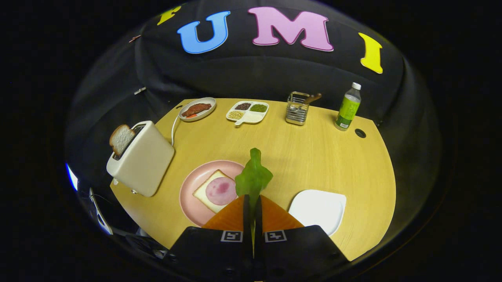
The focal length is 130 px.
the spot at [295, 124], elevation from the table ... 0.0 centimetres.
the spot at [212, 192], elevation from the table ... 2.2 centimetres.
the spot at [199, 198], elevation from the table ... 2.1 centimetres.
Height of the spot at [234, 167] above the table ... 1.7 centimetres.
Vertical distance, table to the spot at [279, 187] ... 0.0 centimetres.
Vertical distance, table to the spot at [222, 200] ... 2.0 centimetres.
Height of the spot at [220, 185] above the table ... 2.2 centimetres.
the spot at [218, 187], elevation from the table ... 2.2 centimetres.
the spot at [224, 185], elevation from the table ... 2.2 centimetres.
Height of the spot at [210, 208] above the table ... 1.9 centimetres.
